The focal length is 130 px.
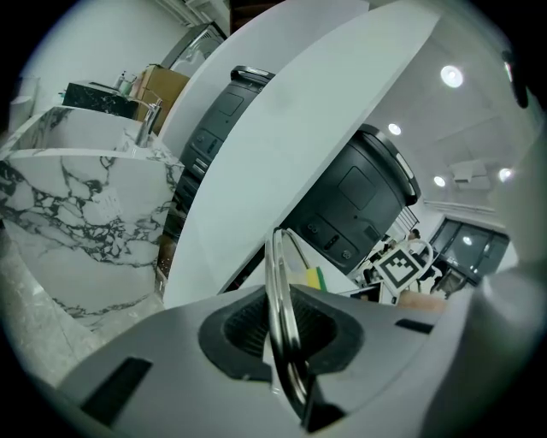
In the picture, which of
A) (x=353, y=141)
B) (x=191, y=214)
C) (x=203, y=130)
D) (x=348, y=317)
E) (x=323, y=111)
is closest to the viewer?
(x=348, y=317)

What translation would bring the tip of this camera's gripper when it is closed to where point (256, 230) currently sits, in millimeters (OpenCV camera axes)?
(-45, -26, 165)

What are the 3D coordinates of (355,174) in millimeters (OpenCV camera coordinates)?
(332, -179, 457)

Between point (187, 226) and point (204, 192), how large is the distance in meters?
0.123

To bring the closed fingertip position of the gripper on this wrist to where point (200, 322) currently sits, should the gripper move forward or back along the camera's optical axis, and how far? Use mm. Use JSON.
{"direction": "back", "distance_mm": 65}

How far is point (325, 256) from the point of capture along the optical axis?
1.863 ft

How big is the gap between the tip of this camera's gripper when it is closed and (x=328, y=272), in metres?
0.374

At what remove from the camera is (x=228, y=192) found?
0.280 m

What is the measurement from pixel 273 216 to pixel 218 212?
0.452ft

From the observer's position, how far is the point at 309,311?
0.239 ft

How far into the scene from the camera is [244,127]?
0.245 metres

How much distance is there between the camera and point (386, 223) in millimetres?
502

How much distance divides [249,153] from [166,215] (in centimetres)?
35.2

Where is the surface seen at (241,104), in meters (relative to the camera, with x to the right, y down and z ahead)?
(-0.169, -0.588, 0.529)

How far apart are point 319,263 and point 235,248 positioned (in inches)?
11.28

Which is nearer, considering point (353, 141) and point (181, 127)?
point (353, 141)

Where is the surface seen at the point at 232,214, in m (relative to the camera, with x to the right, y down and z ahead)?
(-0.094, -0.009, 0.285)

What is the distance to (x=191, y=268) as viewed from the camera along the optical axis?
0.363 metres

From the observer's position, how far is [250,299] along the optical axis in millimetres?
77

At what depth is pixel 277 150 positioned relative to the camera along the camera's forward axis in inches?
9.27

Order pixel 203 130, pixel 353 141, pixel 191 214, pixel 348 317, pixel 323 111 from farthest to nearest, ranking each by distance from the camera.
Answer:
1. pixel 203 130
2. pixel 353 141
3. pixel 191 214
4. pixel 323 111
5. pixel 348 317

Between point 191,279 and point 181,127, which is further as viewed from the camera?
point 181,127

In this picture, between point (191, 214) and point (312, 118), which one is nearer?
point (312, 118)

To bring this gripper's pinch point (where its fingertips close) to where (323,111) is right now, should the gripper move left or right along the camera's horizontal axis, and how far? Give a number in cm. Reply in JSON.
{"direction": "right", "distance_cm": 8.7}

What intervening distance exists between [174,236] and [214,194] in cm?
57.3

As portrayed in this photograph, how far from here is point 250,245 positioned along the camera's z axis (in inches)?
11.22

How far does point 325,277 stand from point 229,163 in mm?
438
